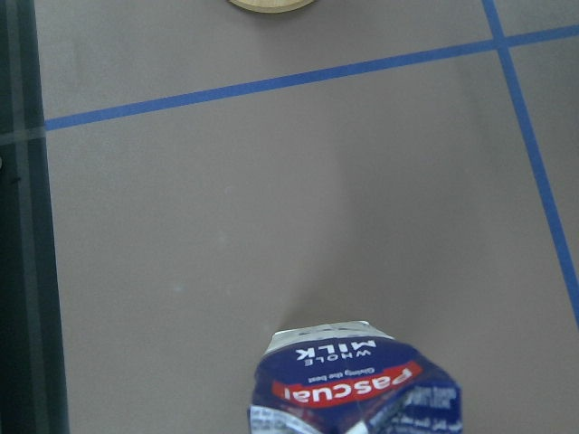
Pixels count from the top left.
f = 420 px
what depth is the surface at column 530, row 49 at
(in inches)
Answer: ~14.2in
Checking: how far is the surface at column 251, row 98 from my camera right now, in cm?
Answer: ~35.5cm
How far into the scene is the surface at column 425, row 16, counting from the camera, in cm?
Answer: ~36.6cm
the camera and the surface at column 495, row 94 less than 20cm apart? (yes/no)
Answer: no
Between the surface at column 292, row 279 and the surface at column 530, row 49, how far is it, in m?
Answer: ~0.283m
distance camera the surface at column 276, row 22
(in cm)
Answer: ~36.7cm
